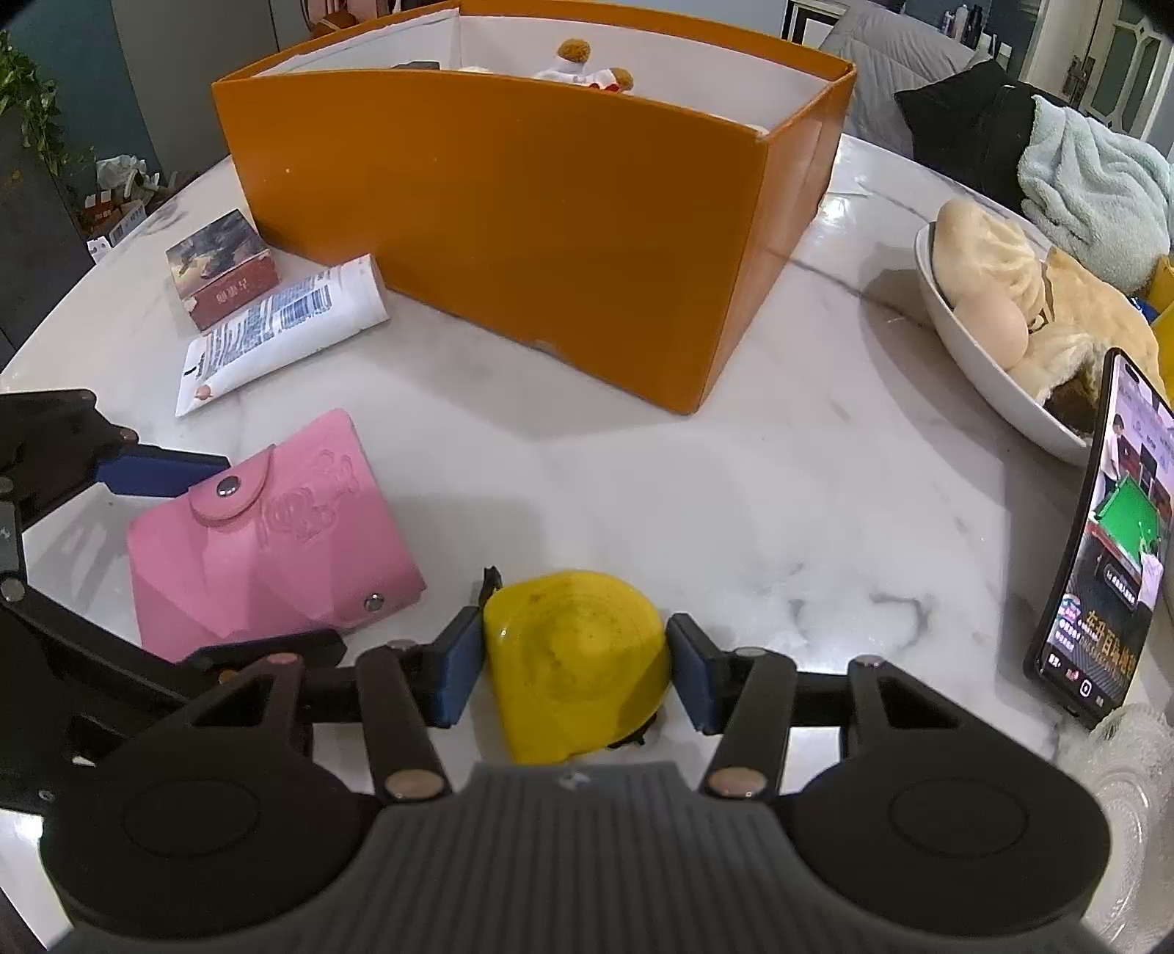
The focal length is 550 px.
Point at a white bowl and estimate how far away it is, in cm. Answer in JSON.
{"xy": [976, 365], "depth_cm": 19.3}
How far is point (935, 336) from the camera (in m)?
0.250
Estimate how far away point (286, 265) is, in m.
0.266
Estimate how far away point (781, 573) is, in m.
0.178
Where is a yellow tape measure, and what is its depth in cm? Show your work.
Location: (580, 661)
Edge pixels: (491, 682), (667, 643)
Span in the image = sqrt((667 - 491)^2 + (682 - 643)^2) = 180 px
Real span ≈ 4.4 cm
Distance = focal length * real span / span in the image = 550 * 4.4 / 180 = 13.4 cm
